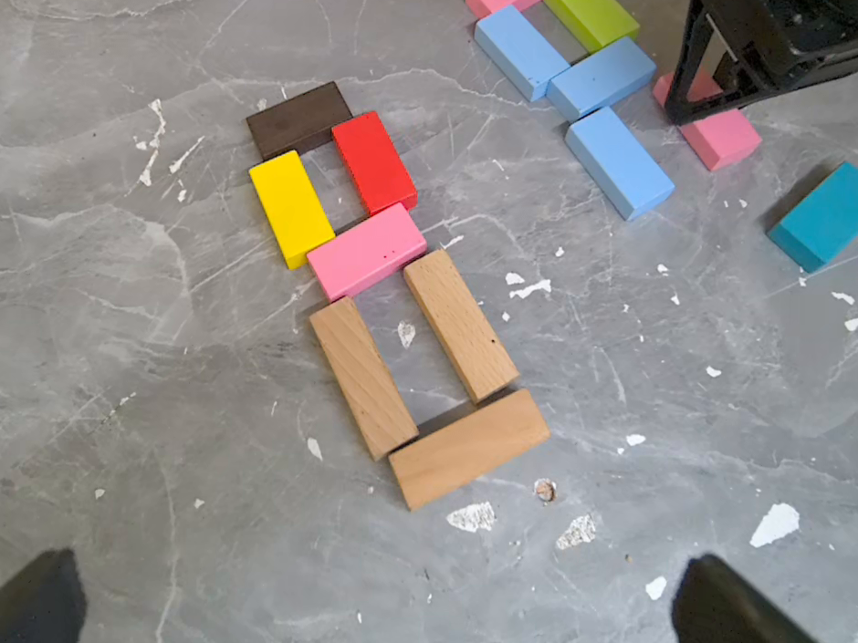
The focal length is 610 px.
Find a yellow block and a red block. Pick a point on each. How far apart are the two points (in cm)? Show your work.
Yellow block: at (279, 176), depth ≈ 35.2 cm
Red block: at (371, 157), depth ≈ 35.4 cm
Difference in the image plane ≈ 5.3 cm
Depth difference = 35.4 − 35.2 = 0.2 cm
Straight-line distance = √(difference in the image plane² + depth difference²) = √(5.3² + 0.2²) = 5.3 cm
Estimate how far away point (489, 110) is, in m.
0.38
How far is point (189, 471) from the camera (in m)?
0.30
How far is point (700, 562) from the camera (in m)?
0.09
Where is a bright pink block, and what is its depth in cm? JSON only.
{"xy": [723, 138], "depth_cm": 34.7}
